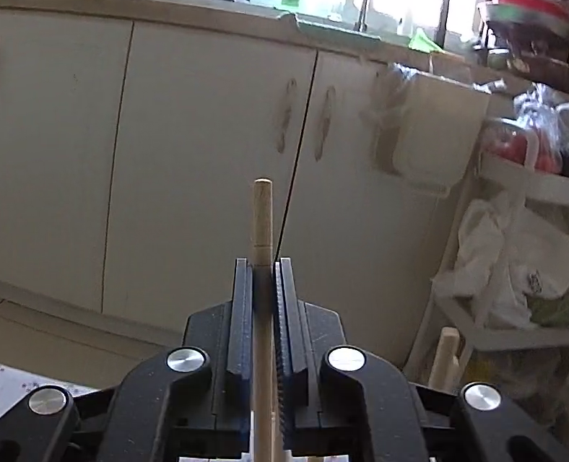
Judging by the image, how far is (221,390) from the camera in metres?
0.082

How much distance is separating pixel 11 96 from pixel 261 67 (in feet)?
1.839

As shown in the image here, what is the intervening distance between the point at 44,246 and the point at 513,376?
108.4 cm

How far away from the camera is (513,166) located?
26.63 inches

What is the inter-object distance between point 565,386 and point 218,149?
0.948 m

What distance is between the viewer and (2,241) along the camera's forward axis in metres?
0.933

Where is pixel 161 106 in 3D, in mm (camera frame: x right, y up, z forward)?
(-245, 244, 837)

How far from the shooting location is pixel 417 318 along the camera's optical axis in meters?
0.982

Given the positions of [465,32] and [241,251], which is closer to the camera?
[241,251]

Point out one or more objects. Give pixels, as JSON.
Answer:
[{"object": "chopstick", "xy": [262, 340]}]

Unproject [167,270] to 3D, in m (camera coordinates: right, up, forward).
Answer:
(-0.256, -0.091, 0.957)

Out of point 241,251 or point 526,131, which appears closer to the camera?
point 526,131

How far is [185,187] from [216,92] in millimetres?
204

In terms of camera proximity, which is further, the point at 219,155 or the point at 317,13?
the point at 317,13

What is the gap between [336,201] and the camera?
2.954 feet

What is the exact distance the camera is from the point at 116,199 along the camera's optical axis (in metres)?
0.900

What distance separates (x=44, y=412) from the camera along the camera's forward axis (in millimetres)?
65

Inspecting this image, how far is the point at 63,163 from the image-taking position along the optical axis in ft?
2.859
